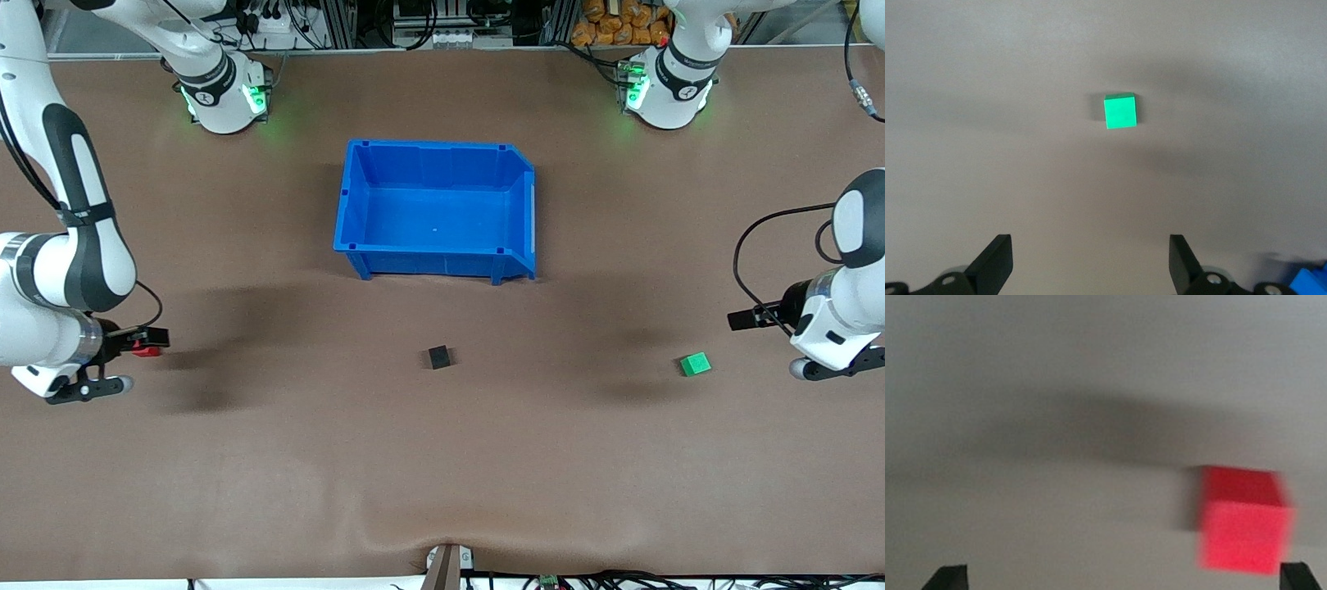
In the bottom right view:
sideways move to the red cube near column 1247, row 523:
right 1.9 inches
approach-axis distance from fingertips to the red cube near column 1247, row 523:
2.4 inches
